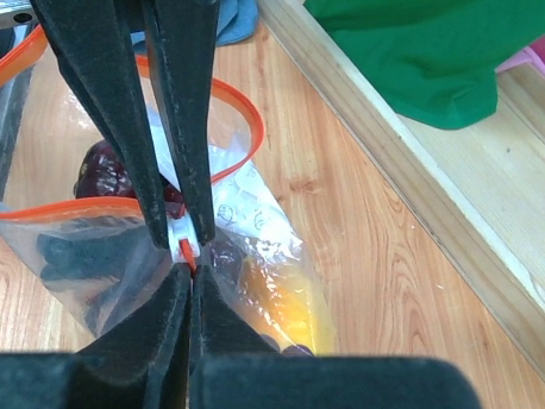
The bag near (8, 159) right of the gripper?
no
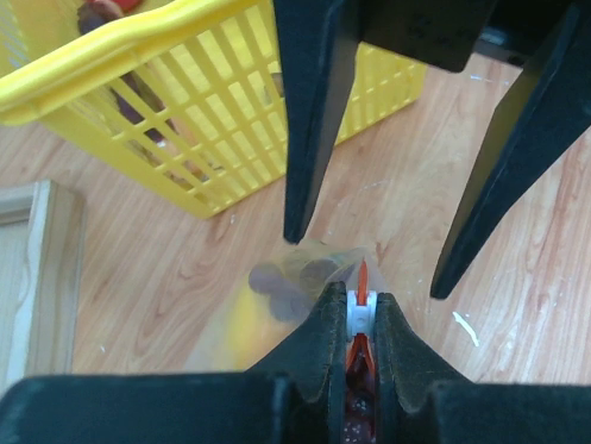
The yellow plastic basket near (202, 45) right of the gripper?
no
